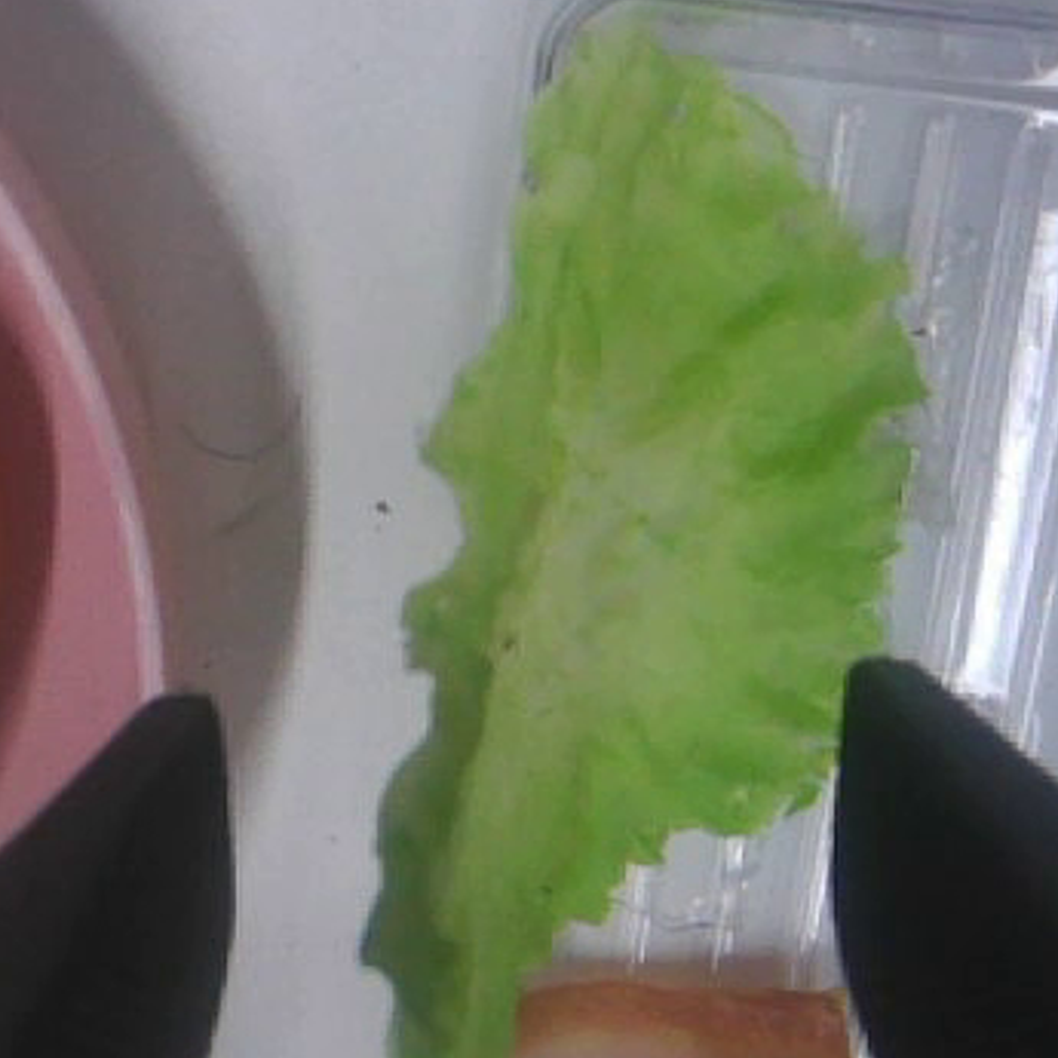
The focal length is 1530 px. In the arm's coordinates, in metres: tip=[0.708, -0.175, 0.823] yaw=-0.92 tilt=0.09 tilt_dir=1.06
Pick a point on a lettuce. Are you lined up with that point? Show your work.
Lettuce: pixel (670, 455)
Going straight down, the gripper lands at: (511, 593)
Gap right in the picture ≈ 0.018 m
Gap up in the picture ≈ 0.006 m
Picture right, in the arm's axes = (cos(yaw), sin(yaw)) = (cos(-0.92), sin(-0.92)) = (0.606, -0.796)
Picture up, in the arm's axes = (-sin(yaw), cos(yaw)) = (0.796, 0.606)
Move = gap right × picture right + gap up × picture up = 0.018 × (0.606, -0.796) + 0.006 × (0.796, 0.606) = (0.016, -0.011) m
Goal = tip + move = (0.708, -0.175) + (0.016, -0.011) = (0.724, -0.186) m
Distance to move = √(0.016² + (-0.011)²) = 0.019 m
Lined up (within 0.02 m)? 0.019 < 0.02, so yes
